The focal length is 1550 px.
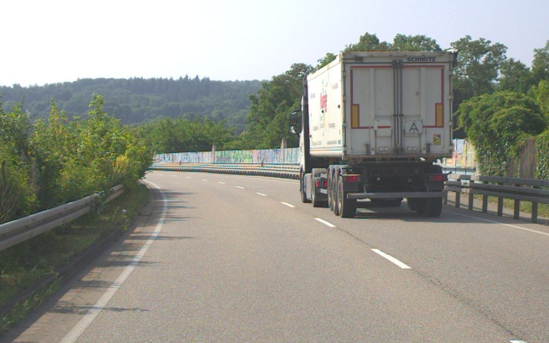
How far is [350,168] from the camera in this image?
124ft

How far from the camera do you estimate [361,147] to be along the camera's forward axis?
3450 cm

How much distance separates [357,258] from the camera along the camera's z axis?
22.1 meters

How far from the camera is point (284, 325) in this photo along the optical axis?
1387 centimetres

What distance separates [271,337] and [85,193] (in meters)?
11.7

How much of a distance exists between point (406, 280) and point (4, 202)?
4.95m

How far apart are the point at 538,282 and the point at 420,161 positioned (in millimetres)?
17256

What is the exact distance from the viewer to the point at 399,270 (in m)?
19.9

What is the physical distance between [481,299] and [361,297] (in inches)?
49.1

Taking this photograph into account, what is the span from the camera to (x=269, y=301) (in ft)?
52.3

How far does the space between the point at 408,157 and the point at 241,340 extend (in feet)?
73.1

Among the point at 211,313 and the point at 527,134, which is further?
the point at 527,134

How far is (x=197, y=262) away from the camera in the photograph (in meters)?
21.5

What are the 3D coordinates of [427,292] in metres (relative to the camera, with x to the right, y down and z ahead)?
(1.65, 1.30, 16.78)

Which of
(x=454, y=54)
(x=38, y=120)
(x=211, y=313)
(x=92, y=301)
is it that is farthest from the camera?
(x=454, y=54)

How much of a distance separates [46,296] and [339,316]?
3.02 metres

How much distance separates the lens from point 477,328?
44.4 feet

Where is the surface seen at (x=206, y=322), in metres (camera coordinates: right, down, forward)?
(-0.62, 1.36, 14.03)

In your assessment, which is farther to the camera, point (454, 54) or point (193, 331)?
point (454, 54)

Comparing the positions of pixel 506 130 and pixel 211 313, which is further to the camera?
pixel 506 130

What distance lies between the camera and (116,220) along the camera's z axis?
3028 centimetres

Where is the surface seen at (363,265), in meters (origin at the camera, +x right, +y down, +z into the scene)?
(1.18, 1.25, 20.69)

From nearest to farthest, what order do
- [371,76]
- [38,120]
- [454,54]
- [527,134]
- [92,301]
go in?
1. [92,301]
2. [38,120]
3. [454,54]
4. [371,76]
5. [527,134]
